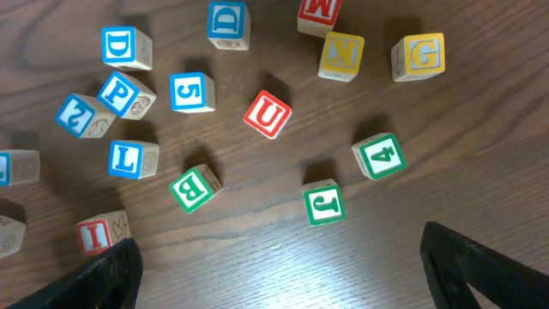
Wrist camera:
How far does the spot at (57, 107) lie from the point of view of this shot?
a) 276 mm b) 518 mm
a
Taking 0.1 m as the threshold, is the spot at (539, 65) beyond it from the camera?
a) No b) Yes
b
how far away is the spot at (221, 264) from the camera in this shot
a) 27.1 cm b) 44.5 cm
a
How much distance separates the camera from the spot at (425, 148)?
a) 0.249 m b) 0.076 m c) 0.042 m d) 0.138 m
a
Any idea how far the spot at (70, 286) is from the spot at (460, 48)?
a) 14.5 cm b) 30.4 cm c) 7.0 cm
b
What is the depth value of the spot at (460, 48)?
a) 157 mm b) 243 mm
b
